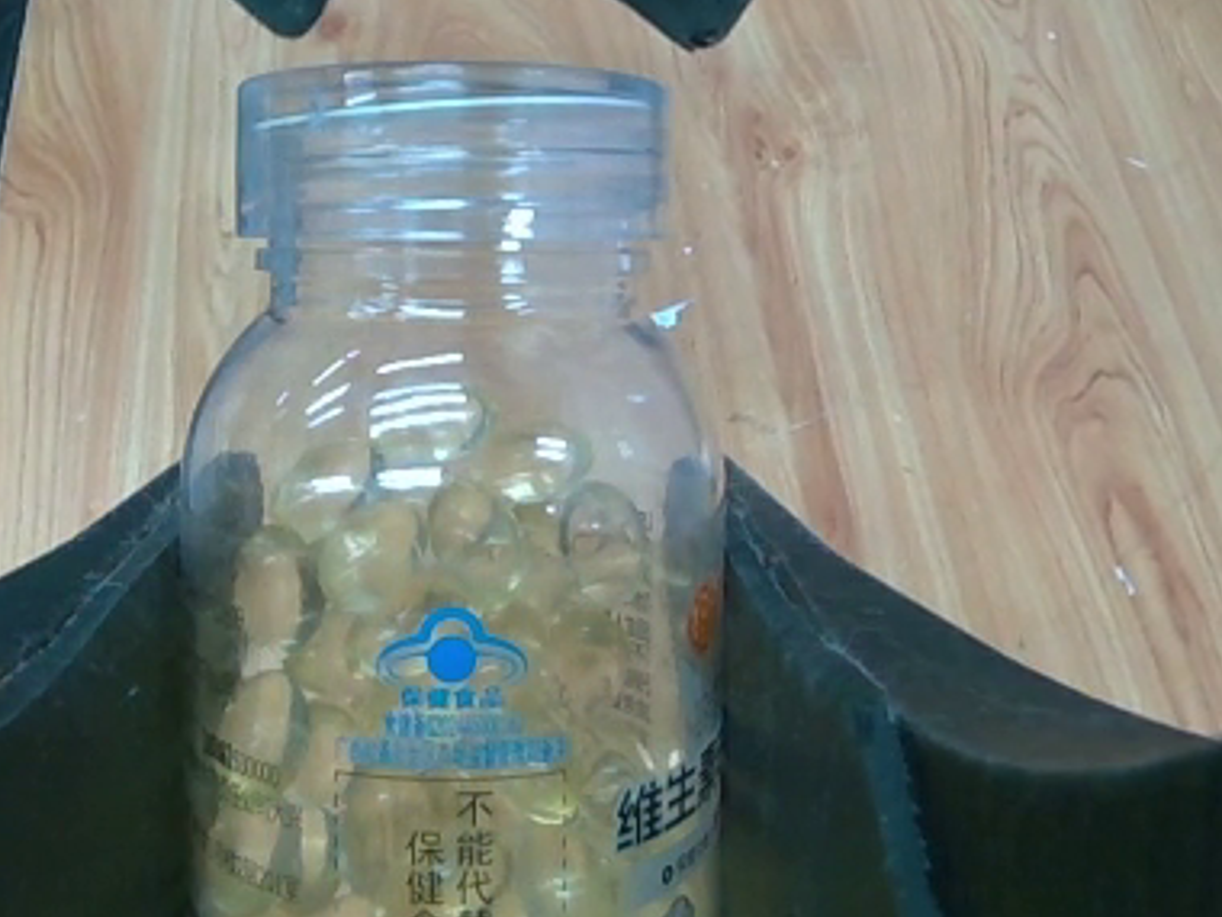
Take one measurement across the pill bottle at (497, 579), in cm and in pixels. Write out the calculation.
Physical size ≈ 4.5 cm
Opposite edges: (188, 579), (718, 579)
Size in the image = 718 - 188 = 530 px
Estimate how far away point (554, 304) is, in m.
0.100
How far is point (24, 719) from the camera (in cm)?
7.9
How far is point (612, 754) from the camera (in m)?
0.097
